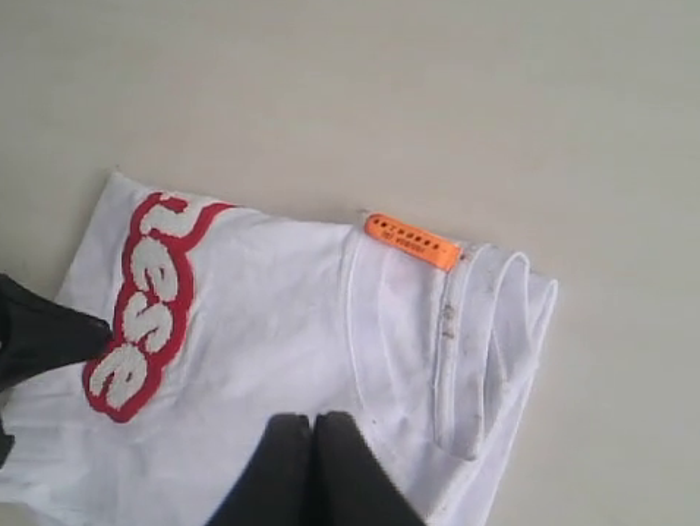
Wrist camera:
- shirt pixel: <278, 339>
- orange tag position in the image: <412, 242>
